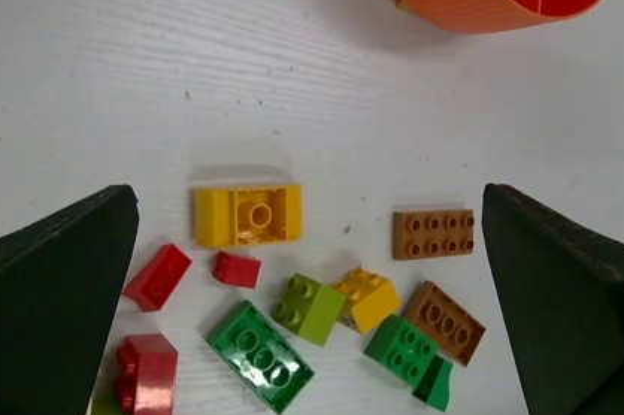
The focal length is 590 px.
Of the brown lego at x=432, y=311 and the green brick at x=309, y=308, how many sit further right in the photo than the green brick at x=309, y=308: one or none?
one
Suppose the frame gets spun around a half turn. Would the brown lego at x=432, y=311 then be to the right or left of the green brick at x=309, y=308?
left
